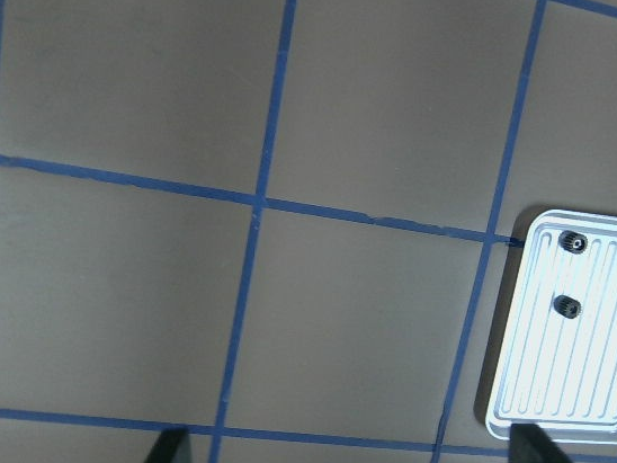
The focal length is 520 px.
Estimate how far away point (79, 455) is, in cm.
51.8
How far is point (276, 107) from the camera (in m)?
0.478
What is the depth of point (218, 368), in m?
0.521
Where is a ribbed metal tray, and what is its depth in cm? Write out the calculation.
Location: (577, 372)
Edges: (562, 440), (611, 217)
Apparent size = √((611 − 562)² + (440 − 217)²) = 228 px
Actual size ≈ 25.7 cm
Depth = focal length × actual size / apparent size = 520 × 25.7 / 228 = 58.6 cm
